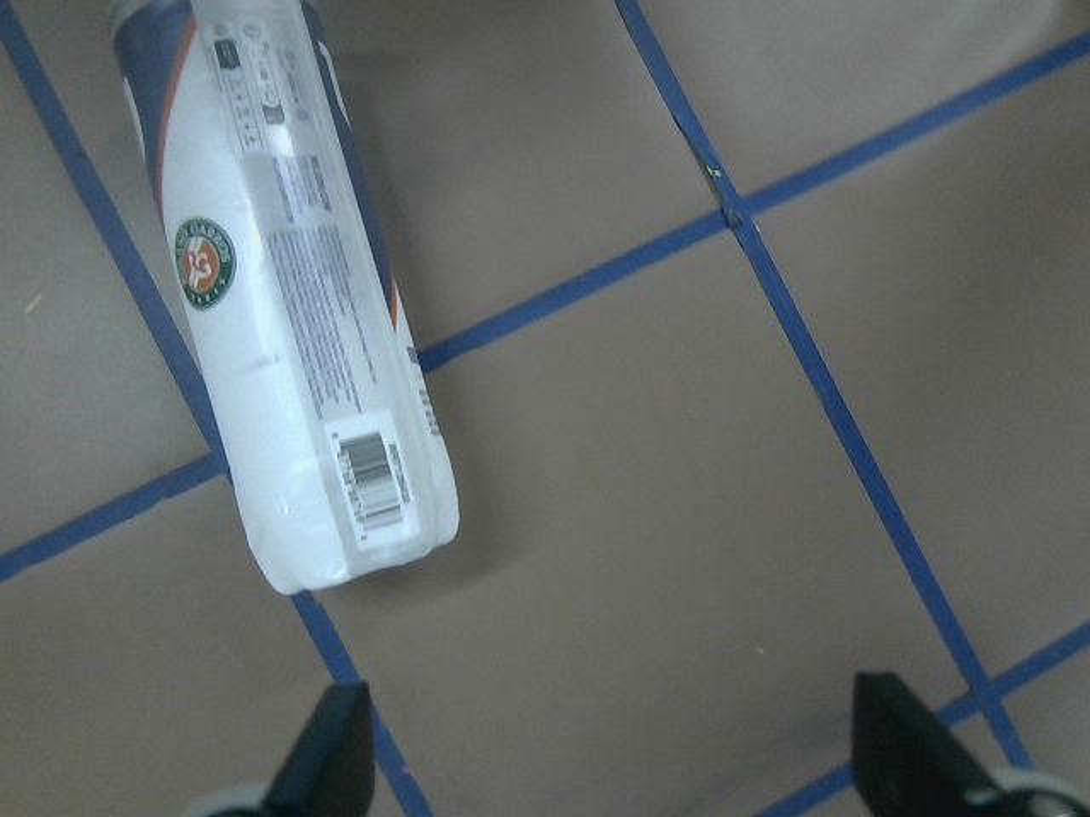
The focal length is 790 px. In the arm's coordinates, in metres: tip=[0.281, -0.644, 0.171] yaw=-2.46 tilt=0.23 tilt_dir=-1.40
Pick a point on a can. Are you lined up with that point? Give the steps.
Can: at (334, 450)
Spot straight below the gripper: (535, 588)
Gap right in the picture ~ -0.070 m
Gap up in the picture ~ 0.057 m
Picture right, in the arm's axes = (cos(yaw), sin(yaw)) = (cos(-2.46), sin(-2.46)) = (-0.777, -0.630)
Picture up, in the arm's axes = (-sin(yaw), cos(yaw)) = (0.630, -0.777)
Move = gap right * picture right + gap up * picture up = -0.070 * (-0.777, -0.630) + 0.057 * (0.630, -0.777) = (0.090, 0.000) m
New position = tip + move = (0.281, -0.644) + (0.090, 0.000) = (0.371, -0.644) m
Length of the move = sqrt(0.090**2 + 0.000**2) = 0.090 m
Lined up (within 0.02 m)? 0.090 >= 0.02, so no
